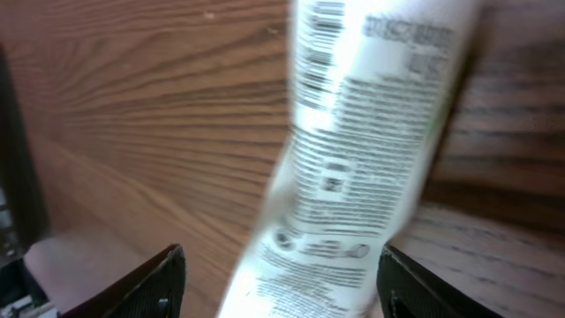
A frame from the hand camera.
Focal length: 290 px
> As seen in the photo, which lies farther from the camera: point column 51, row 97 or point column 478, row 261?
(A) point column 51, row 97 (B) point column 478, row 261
(A)
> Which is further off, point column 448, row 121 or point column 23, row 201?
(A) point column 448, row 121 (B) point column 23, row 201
(B)
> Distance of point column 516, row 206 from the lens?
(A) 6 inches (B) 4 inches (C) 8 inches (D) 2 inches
(B)
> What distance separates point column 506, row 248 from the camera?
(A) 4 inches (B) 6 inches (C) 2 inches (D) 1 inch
(A)
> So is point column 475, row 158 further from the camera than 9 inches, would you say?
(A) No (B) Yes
(A)
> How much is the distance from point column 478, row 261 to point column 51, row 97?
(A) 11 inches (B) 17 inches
(B)
